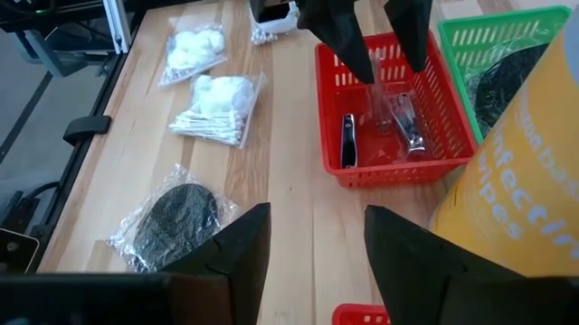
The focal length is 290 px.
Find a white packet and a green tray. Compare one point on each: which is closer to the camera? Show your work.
White packet: at (195, 46), depth ≈ 39.3 cm
Green tray: at (519, 30), depth ≈ 28.3 cm
Depths: 28.3 < 39.3
Closer to the camera: green tray
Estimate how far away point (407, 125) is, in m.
0.282
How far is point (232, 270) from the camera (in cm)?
6.0
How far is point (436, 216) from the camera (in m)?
0.220
